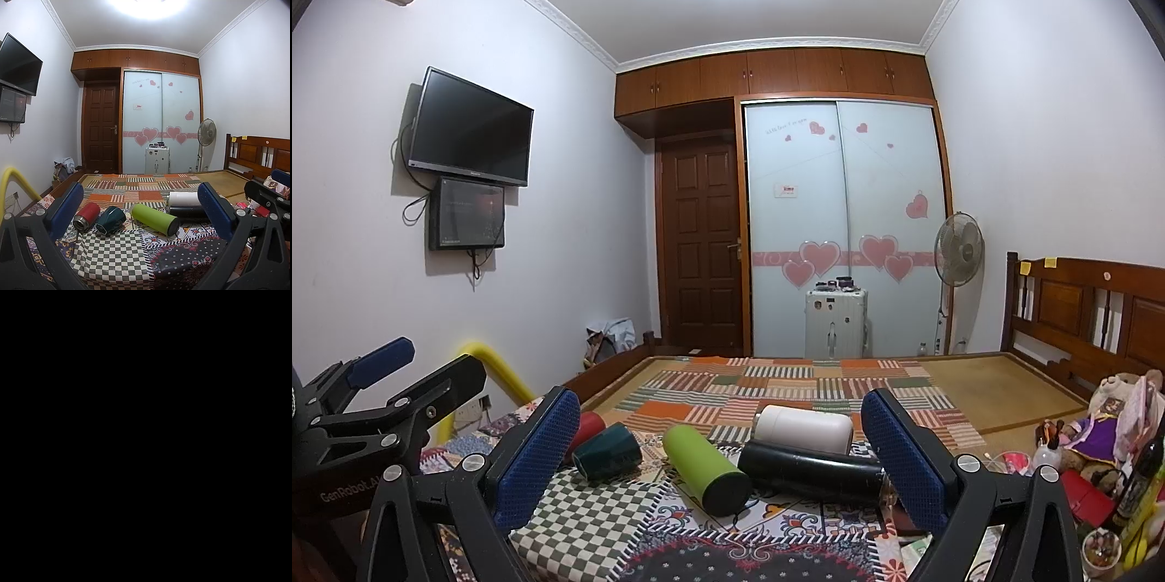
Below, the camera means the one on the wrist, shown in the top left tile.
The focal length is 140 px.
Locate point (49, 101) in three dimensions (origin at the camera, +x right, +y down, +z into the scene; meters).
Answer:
(-1.344, -0.612, 1.532)

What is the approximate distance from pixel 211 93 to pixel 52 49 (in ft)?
8.716

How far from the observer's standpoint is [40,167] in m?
1.347

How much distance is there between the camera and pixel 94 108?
282.2 cm

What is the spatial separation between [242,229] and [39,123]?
1898mm

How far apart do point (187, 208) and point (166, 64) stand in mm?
2576

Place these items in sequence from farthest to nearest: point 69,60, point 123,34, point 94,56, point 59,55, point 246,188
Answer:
point 94,56
point 69,60
point 123,34
point 59,55
point 246,188

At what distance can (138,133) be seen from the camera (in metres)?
2.383

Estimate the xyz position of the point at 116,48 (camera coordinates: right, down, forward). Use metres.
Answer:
(-0.537, -1.846, 2.102)

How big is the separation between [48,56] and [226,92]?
2.594 meters

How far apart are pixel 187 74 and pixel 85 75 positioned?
82.77 inches

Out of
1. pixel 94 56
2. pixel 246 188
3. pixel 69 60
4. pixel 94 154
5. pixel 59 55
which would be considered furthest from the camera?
pixel 94 154

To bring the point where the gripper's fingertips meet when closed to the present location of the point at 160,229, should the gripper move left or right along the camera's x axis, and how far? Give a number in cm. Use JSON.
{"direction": "right", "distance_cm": 5.2}

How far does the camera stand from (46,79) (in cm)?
132.1

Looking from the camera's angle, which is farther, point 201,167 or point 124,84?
point 201,167

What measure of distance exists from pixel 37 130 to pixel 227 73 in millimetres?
2715

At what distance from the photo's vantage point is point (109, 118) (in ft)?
9.424

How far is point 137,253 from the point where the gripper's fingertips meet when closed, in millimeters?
287

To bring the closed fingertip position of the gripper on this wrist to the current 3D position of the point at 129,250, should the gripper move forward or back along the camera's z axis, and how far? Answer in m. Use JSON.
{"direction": "forward", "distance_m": 0.156}

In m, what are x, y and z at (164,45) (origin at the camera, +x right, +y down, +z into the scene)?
(0.386, -1.900, 2.109)

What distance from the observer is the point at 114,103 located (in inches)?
112.23

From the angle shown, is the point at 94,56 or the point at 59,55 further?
the point at 94,56

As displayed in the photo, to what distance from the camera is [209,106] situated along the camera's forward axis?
2215 millimetres

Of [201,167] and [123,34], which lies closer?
[123,34]

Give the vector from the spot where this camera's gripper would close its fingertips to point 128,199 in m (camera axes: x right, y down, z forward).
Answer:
(-0.113, 0.376, 0.838)

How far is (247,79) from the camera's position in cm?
119.3

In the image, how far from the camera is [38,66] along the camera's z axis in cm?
98.3
